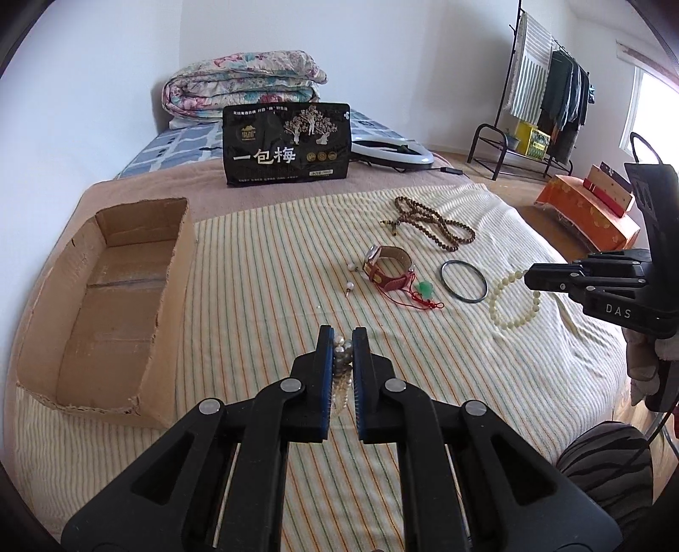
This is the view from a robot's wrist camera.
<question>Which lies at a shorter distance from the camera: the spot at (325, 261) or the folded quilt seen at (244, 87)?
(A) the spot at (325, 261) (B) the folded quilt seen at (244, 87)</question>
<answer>A</answer>
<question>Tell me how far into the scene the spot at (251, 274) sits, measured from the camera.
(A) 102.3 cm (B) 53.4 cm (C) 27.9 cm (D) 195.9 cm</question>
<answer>C</answer>
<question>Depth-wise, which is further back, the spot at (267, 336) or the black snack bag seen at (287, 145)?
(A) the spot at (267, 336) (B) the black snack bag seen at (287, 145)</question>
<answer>B</answer>
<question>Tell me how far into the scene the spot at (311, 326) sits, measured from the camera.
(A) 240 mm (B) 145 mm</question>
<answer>A</answer>
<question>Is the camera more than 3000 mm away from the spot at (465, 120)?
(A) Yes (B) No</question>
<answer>B</answer>
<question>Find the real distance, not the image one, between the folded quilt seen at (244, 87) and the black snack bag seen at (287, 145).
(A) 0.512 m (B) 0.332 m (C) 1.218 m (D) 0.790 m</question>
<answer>D</answer>
